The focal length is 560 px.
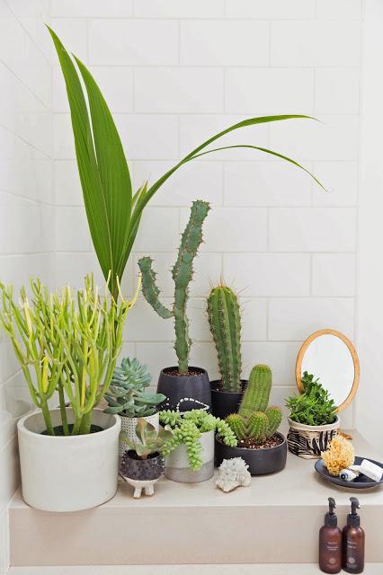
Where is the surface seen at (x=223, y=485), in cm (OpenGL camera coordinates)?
(7, -41, -116)

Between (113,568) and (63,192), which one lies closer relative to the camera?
(113,568)

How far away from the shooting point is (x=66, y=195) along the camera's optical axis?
4.92 ft

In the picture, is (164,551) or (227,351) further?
(227,351)

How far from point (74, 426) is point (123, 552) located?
10.6 inches

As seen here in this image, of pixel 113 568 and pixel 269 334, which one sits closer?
pixel 113 568

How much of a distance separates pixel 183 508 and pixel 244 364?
521mm

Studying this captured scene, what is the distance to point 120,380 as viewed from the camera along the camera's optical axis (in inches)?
47.8

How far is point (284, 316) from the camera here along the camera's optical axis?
5.08ft

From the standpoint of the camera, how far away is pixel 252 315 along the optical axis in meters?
1.55

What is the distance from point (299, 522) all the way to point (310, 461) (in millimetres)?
232

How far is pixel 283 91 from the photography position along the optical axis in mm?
1510

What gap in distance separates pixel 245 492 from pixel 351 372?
0.48m

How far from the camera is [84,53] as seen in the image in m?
1.49

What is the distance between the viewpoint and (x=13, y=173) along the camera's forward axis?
1140 mm

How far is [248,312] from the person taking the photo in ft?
5.07

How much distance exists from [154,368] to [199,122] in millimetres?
682

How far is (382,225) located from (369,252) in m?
0.08

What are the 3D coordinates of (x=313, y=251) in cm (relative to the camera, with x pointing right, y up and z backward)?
(33, 10, -154)

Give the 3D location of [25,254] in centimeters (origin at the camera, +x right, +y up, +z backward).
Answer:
(-37, 7, -124)

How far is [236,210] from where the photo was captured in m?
1.53
